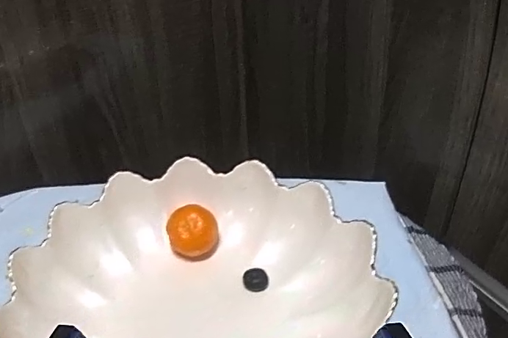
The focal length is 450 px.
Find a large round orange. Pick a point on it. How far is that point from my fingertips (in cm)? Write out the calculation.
Where the fingertips would meet: pixel (232, 331), depth ≈ 12.9 cm
Large round orange: pixel (191, 227), depth ≈ 38.6 cm
Forward = object depth - fingertip depth = 38.6 - 12.9 = 25.7 cm
Right of the fingertips ≈ -3.3 cm
Down from the fingertips ≈ -1.9 cm
Straight-line distance = √(forward² + right² + down²) = √(25.7² + (-3.3)² + (-1.9)²) = 26.0 cm
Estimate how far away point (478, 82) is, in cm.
35.0
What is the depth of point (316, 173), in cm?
63.0
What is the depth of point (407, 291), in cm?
35.8
